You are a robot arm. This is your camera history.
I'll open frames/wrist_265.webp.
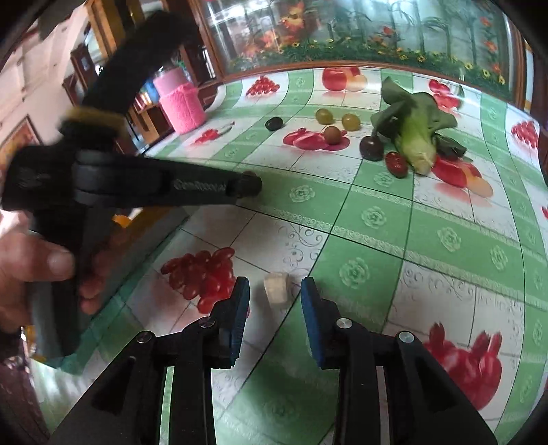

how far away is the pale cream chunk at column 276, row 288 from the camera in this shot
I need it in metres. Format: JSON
{"estimate_m": 0.115}
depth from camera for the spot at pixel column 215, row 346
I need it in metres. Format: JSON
{"estimate_m": 0.070}
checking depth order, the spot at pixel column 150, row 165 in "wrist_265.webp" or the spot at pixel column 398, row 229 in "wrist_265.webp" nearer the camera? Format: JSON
{"estimate": "spot at pixel column 150, row 165 in \"wrist_265.webp\""}
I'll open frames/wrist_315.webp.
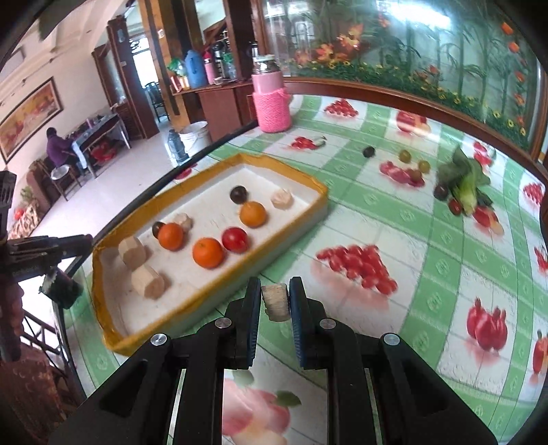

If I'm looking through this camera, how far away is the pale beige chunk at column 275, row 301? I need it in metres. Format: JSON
{"estimate_m": 0.113}
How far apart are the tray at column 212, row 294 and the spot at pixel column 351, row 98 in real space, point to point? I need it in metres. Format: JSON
{"estimate_m": 1.219}
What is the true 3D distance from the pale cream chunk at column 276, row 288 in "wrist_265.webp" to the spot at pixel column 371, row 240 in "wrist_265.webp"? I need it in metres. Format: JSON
{"estimate_m": 0.077}
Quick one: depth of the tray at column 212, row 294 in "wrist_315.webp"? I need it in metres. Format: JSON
{"estimate_m": 0.172}
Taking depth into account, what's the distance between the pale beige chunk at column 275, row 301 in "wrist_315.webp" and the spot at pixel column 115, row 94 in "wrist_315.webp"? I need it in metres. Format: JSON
{"estimate_m": 4.711}
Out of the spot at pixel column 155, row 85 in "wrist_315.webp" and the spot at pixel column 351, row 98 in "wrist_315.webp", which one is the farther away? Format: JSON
{"estimate": "spot at pixel column 155, row 85 in \"wrist_315.webp\""}
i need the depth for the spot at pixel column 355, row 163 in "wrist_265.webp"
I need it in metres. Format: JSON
{"estimate_m": 0.199}
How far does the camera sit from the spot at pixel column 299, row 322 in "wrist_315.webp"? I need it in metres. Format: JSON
{"estimate_m": 0.081}
